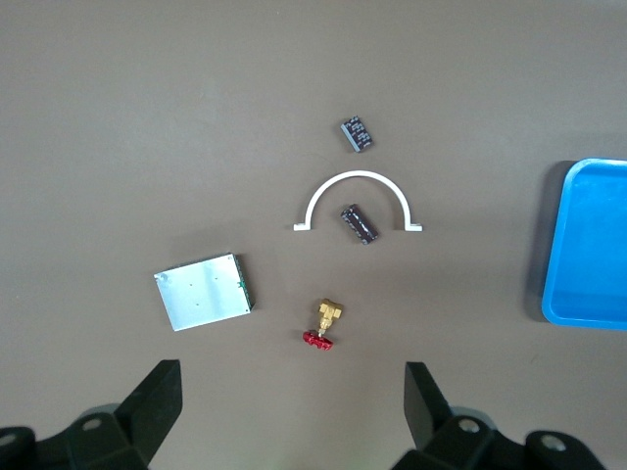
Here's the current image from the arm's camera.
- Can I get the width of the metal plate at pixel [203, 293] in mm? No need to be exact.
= 130
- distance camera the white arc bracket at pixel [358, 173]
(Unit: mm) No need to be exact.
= 578
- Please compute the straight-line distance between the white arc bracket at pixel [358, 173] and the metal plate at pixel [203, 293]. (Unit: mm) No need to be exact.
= 303
